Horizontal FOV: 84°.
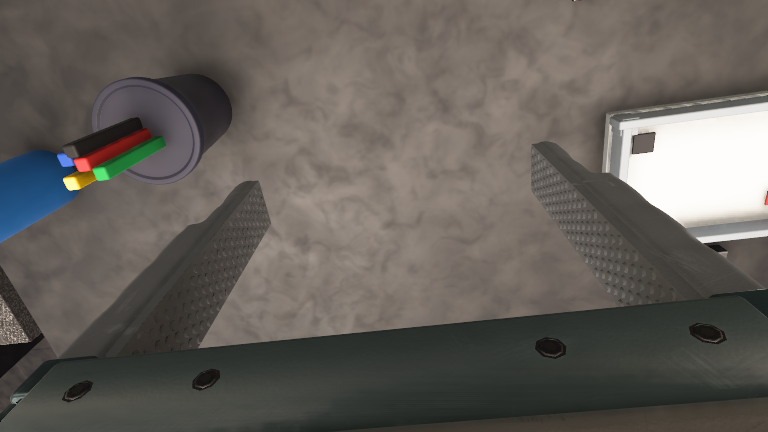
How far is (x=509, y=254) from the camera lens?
533 mm

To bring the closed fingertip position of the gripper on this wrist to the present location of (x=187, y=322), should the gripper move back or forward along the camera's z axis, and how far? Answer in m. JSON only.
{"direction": "back", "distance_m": 0.074}

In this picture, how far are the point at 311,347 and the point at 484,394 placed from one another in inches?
1.25

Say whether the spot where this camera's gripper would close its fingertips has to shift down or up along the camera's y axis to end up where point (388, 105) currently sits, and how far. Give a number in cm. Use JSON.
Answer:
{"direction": "up", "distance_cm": 10.3}

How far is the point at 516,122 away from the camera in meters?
0.463

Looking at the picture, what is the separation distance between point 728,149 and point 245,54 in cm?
51.7

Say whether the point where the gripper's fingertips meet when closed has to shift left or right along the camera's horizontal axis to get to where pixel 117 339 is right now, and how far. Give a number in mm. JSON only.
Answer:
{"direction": "left", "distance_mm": 72}

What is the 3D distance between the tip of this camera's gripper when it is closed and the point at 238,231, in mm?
75

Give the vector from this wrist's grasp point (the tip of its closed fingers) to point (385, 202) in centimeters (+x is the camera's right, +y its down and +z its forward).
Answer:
(-0.3, -0.1, 30.0)

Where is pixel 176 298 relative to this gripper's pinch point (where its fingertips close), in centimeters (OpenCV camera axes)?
(-6.8, 4.0, -7.9)

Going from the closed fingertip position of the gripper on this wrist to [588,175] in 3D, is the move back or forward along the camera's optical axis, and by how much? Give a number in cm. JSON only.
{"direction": "back", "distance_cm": 5.4}

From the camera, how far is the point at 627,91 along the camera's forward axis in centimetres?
44.6

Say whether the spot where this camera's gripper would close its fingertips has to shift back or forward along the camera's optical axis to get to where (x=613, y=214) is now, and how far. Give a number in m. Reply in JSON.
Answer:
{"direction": "back", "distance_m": 0.080}

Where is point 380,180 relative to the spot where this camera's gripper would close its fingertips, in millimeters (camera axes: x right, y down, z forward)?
(-9, -26, 288)

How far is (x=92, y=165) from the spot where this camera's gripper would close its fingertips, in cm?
22.7

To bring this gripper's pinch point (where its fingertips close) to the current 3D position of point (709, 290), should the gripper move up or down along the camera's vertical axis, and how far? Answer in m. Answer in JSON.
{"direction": "down", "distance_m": 0.031}

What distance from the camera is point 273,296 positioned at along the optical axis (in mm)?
571

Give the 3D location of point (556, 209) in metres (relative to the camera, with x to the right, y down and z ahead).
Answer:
(0.068, -0.003, 0.170)

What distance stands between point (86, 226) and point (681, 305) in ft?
2.043

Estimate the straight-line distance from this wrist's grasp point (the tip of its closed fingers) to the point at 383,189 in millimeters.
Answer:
293
